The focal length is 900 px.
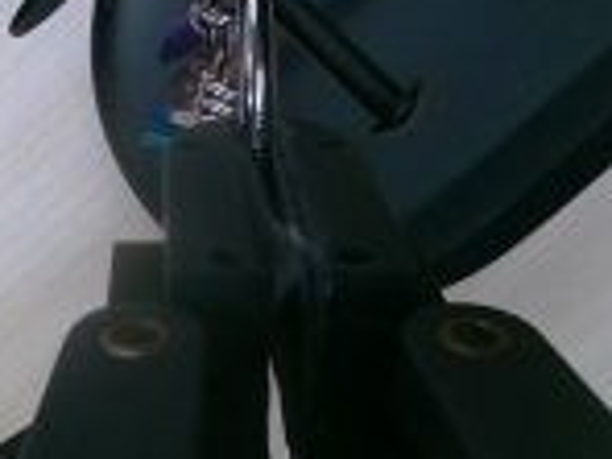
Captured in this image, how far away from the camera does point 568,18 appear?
0.296 m

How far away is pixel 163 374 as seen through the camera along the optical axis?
0.069 metres

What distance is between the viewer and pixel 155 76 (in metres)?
0.281

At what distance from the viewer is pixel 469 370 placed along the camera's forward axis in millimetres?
72

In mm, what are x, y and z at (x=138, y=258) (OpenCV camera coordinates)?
(-17, 3, 92)

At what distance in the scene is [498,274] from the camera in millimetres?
308

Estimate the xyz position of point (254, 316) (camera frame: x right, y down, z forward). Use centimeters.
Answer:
(-0.5, 0.8, 8.1)

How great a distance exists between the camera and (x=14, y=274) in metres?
0.288

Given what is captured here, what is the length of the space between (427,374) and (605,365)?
0.264m

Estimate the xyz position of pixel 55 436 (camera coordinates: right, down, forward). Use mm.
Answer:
(-17, 14, 61)

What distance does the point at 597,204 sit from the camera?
308mm

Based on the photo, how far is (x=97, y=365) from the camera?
6.9 cm

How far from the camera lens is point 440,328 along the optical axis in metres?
0.078
